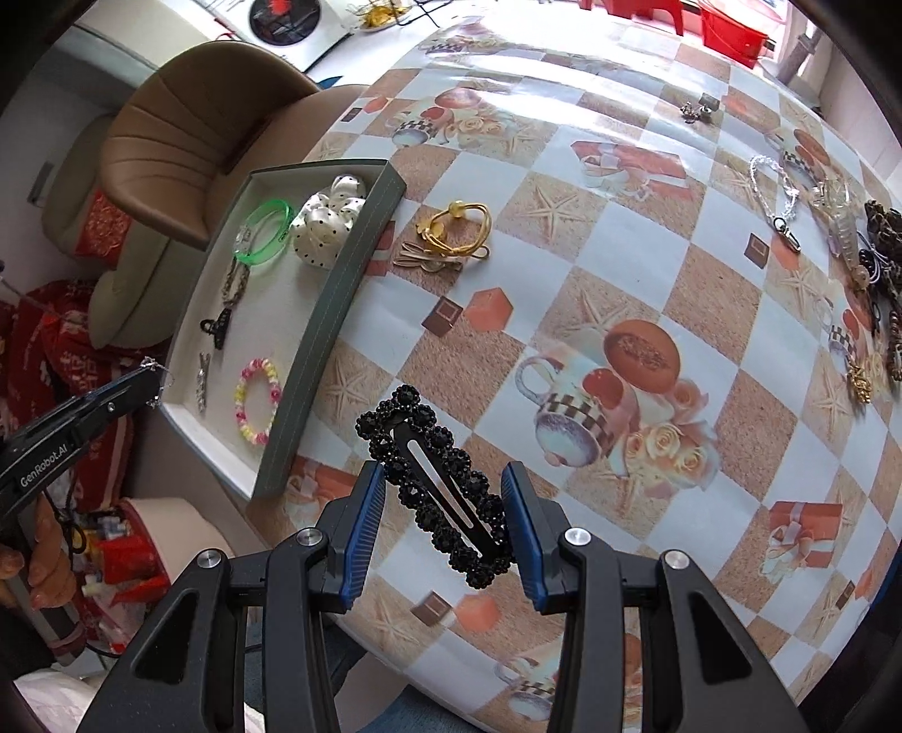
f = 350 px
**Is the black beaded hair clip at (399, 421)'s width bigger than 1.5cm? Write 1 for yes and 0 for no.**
1

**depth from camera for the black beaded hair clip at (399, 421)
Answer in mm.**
approximately 121mm

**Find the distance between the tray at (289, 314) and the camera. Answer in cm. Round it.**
approximately 28cm

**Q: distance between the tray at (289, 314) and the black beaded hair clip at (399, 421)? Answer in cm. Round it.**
approximately 21cm

